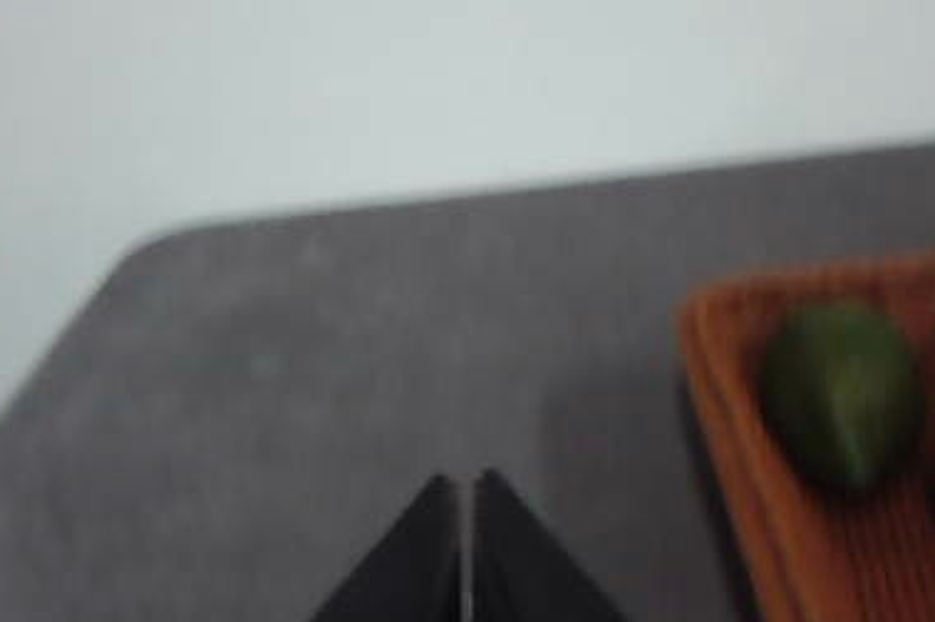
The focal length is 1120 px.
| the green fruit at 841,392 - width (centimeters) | 5.4 |
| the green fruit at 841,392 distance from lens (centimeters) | 38.7 |
